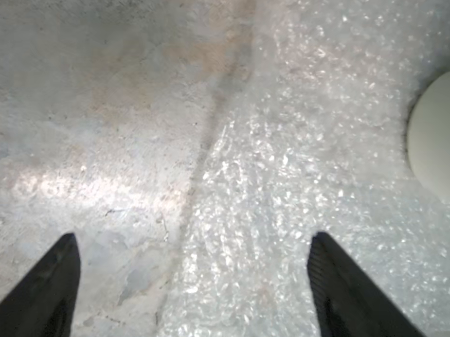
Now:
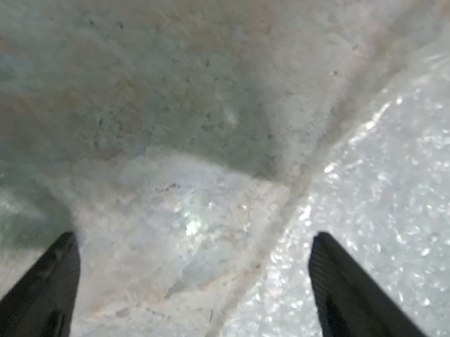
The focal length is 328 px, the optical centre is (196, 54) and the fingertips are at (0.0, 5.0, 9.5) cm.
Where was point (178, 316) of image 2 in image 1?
[131, 322]
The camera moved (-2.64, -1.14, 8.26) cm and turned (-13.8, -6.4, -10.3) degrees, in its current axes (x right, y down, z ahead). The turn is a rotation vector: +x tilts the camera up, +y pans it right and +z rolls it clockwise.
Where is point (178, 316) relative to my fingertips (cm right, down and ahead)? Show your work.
In image 1: (131, 322)
Lens distortion: small
Without the rotation = (131, 322) rotated by (13.8, 6.4, 10.3) degrees = (142, 197)
Disparity in y = 197 - 316 = -119 px
Pixels from centre = 197 - 54 = 143 px
Depth = (focal length · move down - pixels from centre · move ahead) / disparity = (328 · (-1.14) - 143 · 8.26) / (-119) = (-373.92 - 1181.18) / (-119) = -1555.1 / (-119) = 13.1 cm
Right of the camera ≈ -0.7 cm
Down from the camera ≈ 9.9 cm
Offset = (right, down, depth) - fingertips = (-0.7, 9.9, 13.1) - (0.0, 5.0, 9.5) = (-0.7, 4.9, 3.6) cm
If I closed now, would that point be between the fingertips? no
